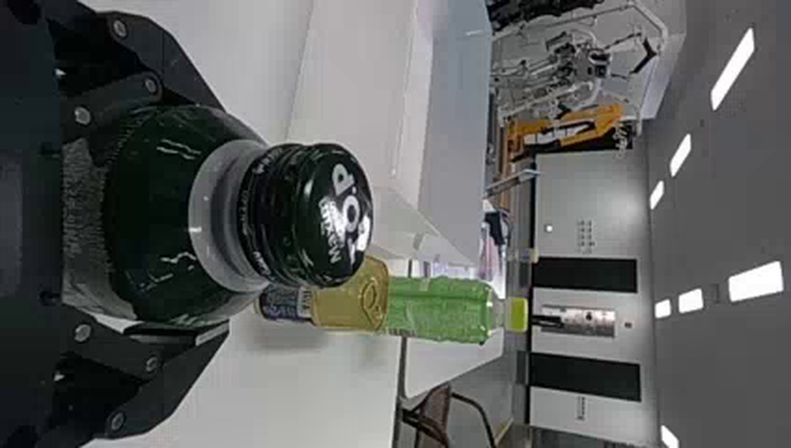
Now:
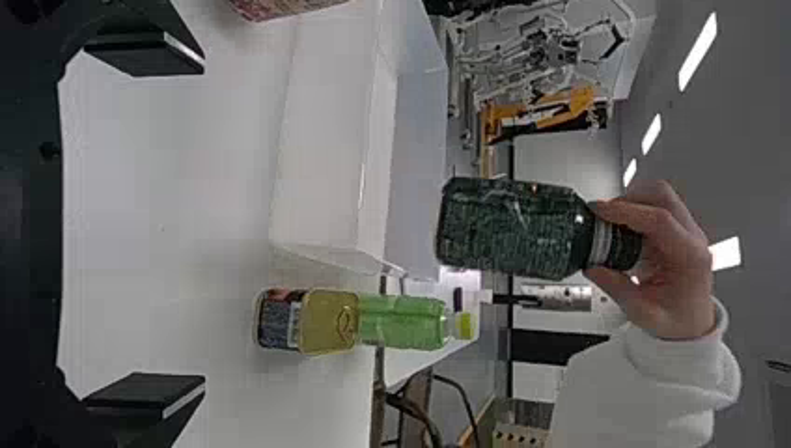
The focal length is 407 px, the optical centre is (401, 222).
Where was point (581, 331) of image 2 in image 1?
[603, 357]
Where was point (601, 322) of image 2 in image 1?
[624, 348]
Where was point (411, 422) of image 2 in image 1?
[428, 443]
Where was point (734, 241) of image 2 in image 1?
[773, 267]
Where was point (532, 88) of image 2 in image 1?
[558, 103]
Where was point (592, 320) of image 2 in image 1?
[615, 346]
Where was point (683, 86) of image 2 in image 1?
[716, 105]
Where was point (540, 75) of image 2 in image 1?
[565, 92]
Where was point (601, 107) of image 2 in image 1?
[629, 124]
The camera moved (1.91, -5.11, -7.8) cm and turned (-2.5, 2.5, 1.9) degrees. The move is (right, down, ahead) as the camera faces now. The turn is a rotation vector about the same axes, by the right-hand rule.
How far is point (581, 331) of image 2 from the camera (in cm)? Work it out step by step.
Match in image 1: (603, 357)
Lens distortion: small
Without the rotation = (603, 357) rotated by (2.5, -2.5, -1.9) degrees = (583, 329)
Disparity in x = 583 - 581 = 2 px, too small to triangulate
Depth ~ 703.1 cm
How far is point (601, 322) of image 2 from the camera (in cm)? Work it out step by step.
Match in image 1: (624, 348)
Lens distortion: small
Without the rotation = (624, 348) rotated by (2.5, -2.5, -1.9) degrees = (603, 319)
Disparity in y = 319 - 322 = -3 px, too small to triangulate
Depth ~ 697.4 cm
